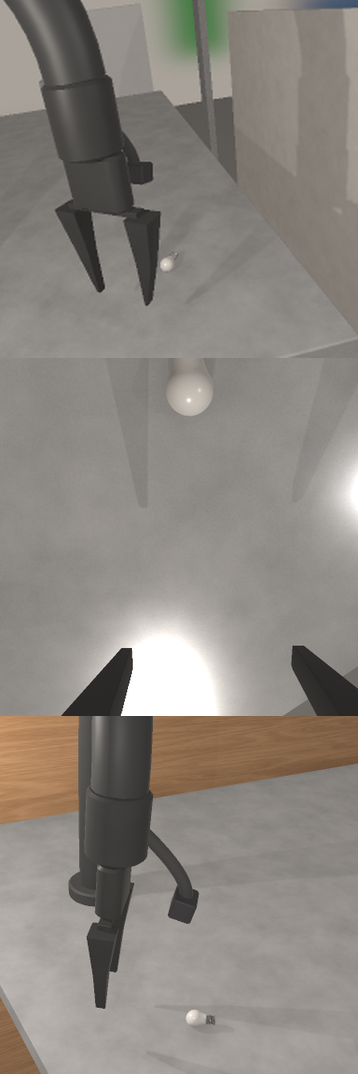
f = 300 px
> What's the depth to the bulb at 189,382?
0.121 meters
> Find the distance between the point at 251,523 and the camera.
0.155 meters
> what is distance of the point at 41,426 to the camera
0.144 meters
